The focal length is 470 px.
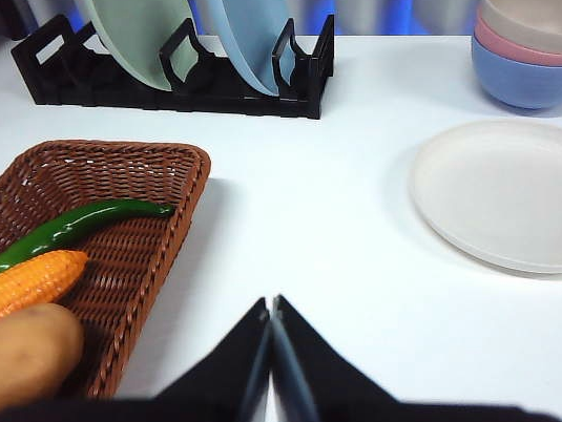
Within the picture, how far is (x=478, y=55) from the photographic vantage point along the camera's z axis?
0.54m

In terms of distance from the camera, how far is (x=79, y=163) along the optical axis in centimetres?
47.1

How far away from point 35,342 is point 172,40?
430 mm

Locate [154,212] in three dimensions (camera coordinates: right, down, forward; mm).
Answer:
(-119, 2, 445)

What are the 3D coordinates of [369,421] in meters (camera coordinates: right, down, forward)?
(0.010, 0.024, 0.055)

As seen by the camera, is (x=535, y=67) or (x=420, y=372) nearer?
(x=420, y=372)

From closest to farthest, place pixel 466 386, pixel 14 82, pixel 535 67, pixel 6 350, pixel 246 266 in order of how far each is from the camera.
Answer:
pixel 6 350, pixel 466 386, pixel 246 266, pixel 535 67, pixel 14 82

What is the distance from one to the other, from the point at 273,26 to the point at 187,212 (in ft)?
1.15

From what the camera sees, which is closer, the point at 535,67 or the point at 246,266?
the point at 246,266

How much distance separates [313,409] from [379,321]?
312 mm

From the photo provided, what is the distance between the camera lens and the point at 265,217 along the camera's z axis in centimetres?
47.0

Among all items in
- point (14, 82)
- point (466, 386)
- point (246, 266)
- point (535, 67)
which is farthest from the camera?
point (14, 82)

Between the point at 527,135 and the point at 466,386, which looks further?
the point at 527,135

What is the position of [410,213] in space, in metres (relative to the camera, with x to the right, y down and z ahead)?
(0.124, 0.003, 0.457)

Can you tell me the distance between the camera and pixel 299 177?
510 mm

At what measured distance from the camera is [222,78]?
0.64 meters

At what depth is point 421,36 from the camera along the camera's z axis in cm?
72.2

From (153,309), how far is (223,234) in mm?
99

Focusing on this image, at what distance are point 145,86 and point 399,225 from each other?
37.7 cm

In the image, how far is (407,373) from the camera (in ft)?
1.12

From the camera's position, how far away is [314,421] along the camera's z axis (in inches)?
3.01

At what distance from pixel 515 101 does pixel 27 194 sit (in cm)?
52.0

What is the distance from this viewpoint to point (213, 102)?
0.61 m
